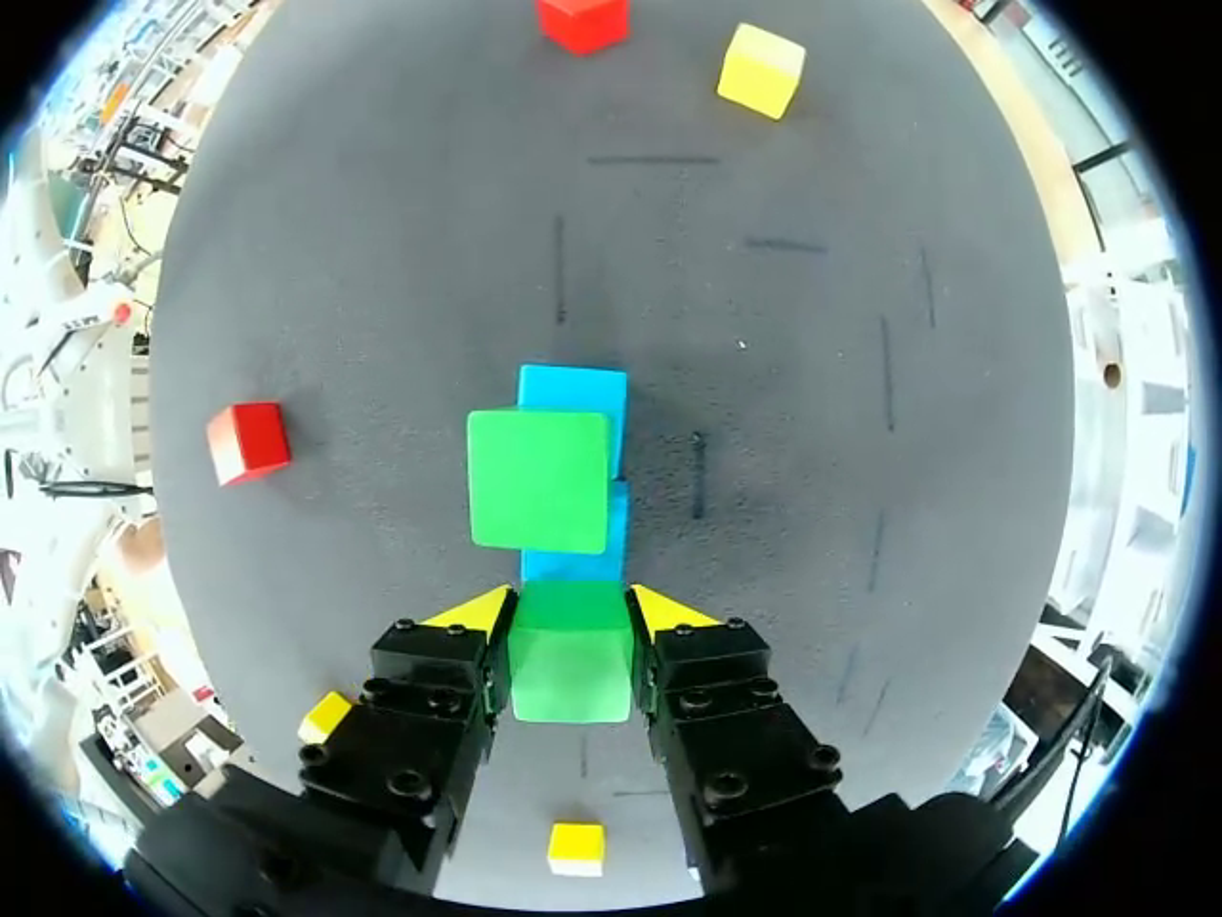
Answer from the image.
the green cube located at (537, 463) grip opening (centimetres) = 2.9
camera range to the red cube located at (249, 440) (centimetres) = 12.9
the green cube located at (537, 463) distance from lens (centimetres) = 8.1
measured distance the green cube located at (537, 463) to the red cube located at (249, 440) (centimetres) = 14.4
